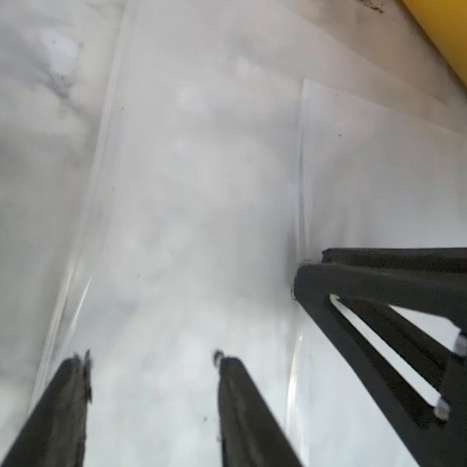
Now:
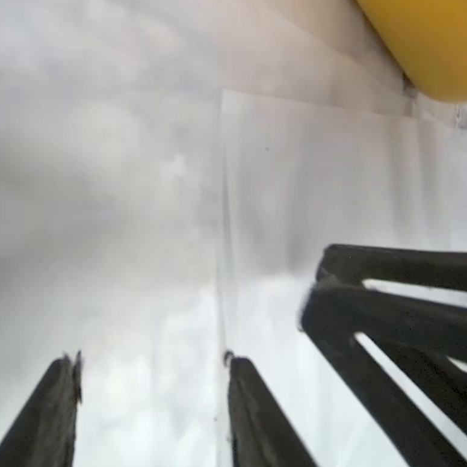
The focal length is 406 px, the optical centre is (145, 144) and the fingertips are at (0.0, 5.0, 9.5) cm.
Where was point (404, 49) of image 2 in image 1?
out of view
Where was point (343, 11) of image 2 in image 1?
[429, 63]
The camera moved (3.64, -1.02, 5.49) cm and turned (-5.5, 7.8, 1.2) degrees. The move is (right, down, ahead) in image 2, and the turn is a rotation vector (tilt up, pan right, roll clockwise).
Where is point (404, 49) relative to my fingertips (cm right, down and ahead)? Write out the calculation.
Same point in image 1: out of view, so can't triangulate
Estimated depth ≈ 23.7 cm
Right of the camera ≈ 15.2 cm
Down from the camera ≈ -5.3 cm
From the fingertips = (right, down, depth) − fingertips = (15.2, -5.3, 23.7) − (0.0, 5.0, 9.5) = (15.2, -10.3, 14.2) cm
If I closed now, would that point be between the fingertips? no
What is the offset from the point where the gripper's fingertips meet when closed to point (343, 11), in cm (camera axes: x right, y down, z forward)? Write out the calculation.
Same point in image 1: (429, 63)
Lens distortion: small
Without the rotation = (429, 63) rotated by (5.5, -7.8, -1.2) degrees = (357, 25)
Shift in x = 357 − 343 = 14 px
Pixels from centre = 357 − 145 = 212 px
Depth = (focal length × move right − pixels from centre × move ahead) ÷ shift = (406 × 3.64 − 212 × 5.49) ÷ 14 = (1477.84 − 1163.88) ÷ 14 = 313.96 ÷ 14 = 22.4 cm
Right of the camera ≈ 11.0 cm
Down from the camera ≈ -6.9 cm
From the fingertips = (right, down, depth) − fingertips = (11.0, -6.9, 22.4) − (0.0, 5.0, 9.5) = (11.0, -11.9, 12.9) cm
If I closed now, would that point be between the fingertips? no
